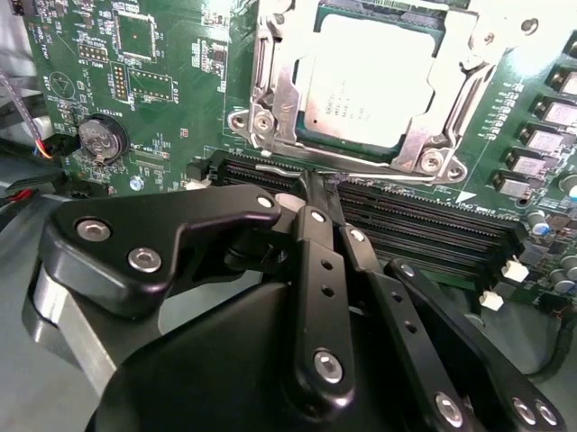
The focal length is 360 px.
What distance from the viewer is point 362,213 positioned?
0.167 meters

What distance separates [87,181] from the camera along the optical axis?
0.638ft

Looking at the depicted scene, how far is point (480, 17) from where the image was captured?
113 mm

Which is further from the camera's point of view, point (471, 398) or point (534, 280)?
point (534, 280)

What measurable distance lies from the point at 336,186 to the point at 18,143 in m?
0.192

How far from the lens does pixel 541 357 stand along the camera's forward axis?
16.1 cm

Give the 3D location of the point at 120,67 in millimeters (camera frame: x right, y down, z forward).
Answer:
(-72, -63, 152)

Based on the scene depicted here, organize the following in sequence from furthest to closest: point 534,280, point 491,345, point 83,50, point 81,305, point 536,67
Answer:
point 534,280 > point 83,50 > point 536,67 > point 491,345 > point 81,305

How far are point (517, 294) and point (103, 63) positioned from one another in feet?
0.740

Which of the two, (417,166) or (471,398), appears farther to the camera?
(417,166)

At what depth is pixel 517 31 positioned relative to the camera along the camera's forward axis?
0.115 m

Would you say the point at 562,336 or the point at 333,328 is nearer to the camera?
the point at 333,328

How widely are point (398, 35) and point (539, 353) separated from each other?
154mm

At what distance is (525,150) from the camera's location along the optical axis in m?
0.135

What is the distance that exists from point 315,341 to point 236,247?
49 mm

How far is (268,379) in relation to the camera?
64 millimetres

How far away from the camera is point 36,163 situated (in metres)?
0.208

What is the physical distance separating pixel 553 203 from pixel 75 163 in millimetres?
229

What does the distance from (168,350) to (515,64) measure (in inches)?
5.42

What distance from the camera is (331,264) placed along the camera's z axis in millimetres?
94

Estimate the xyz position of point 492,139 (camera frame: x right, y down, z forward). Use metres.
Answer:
(0.080, -0.029, 0.137)

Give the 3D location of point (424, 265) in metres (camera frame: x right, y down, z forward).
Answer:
(0.068, 0.025, 0.177)

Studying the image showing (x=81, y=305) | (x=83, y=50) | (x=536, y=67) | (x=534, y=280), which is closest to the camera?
(x=81, y=305)
